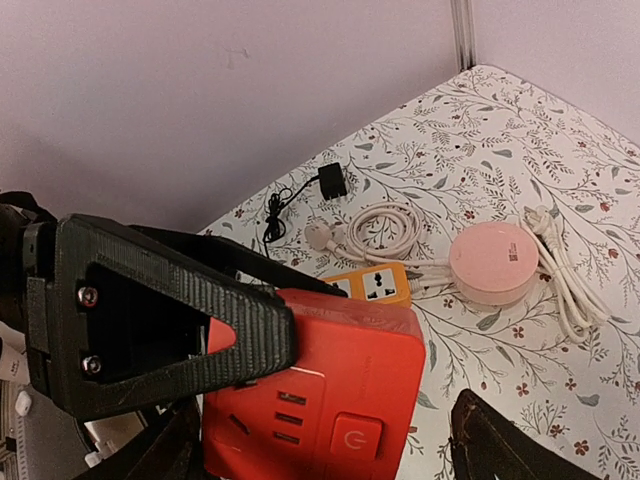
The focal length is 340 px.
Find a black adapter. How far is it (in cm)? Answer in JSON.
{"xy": [330, 179], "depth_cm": 49.3}
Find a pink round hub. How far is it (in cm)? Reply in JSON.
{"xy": [497, 262], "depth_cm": 32.6}
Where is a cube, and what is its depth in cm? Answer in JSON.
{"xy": [341, 390], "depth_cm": 8.0}
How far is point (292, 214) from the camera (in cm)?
51.2
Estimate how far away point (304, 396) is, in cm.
8.1
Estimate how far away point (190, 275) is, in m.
0.083
